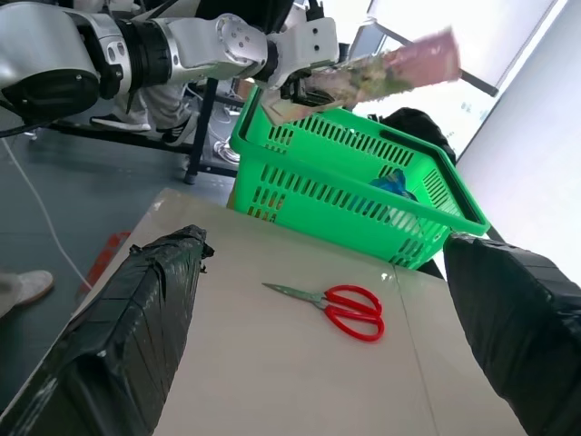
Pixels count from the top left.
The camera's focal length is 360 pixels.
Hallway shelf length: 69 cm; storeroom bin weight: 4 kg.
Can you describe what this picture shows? Between two black gripper fingers, a pair of red-handled scissors lies on a pale surface near a green plastic basket, while a silver and black robot arm holds a pinkish package above the basket.
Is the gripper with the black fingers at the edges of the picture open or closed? It is open.
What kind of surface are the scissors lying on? They are lying on a smooth, pale, shiny tabletop.
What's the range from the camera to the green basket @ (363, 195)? 47.8 centimeters
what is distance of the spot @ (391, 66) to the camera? 40.5 centimeters
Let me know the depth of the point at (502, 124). 103.0 centimeters
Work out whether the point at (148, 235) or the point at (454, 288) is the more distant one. the point at (148, 235)
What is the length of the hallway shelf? The hallway shelf is 69 cm long.
